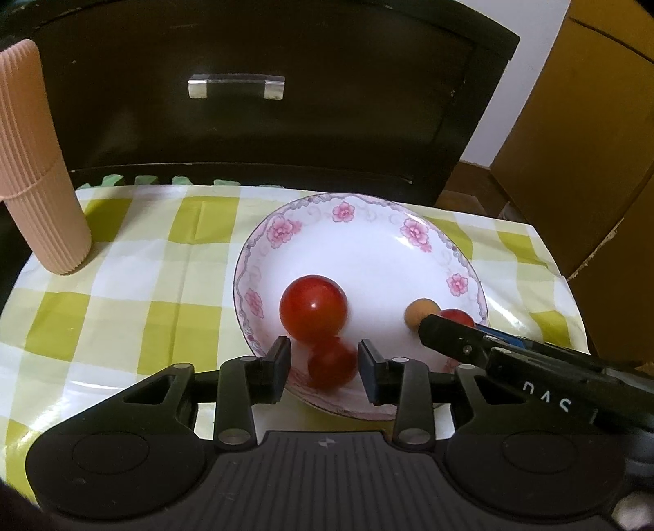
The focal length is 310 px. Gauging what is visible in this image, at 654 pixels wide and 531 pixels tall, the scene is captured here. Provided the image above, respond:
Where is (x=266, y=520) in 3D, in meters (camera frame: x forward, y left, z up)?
(0.038, 0.010, -0.040)

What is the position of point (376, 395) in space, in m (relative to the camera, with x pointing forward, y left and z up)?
(0.110, -0.019, -0.045)

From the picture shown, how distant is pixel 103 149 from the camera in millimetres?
262

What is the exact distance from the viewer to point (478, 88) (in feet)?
0.865

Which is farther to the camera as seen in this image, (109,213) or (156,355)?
(109,213)

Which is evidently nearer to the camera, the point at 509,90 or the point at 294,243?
the point at 294,243

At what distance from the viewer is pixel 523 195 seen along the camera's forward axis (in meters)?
0.709

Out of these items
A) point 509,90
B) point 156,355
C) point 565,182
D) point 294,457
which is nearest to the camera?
point 294,457

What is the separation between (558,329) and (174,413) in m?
0.334

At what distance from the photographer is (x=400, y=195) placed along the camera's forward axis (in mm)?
388

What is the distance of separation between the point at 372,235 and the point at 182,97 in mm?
233

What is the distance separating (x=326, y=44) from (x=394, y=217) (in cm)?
17.7

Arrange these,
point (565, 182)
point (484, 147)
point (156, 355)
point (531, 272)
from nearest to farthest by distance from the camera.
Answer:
point (156, 355) < point (531, 272) < point (565, 182) < point (484, 147)

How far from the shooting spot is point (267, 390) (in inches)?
4.19

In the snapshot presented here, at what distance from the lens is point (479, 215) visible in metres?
0.863

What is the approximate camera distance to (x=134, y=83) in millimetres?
214

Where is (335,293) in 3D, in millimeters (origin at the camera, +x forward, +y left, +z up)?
(184, -6, -10)

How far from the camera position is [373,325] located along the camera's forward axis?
220 mm

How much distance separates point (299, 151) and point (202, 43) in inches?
6.45

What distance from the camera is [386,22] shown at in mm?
205

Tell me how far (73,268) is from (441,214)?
0.360 metres

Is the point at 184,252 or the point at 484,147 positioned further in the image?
the point at 484,147

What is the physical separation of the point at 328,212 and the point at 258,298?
0.325ft
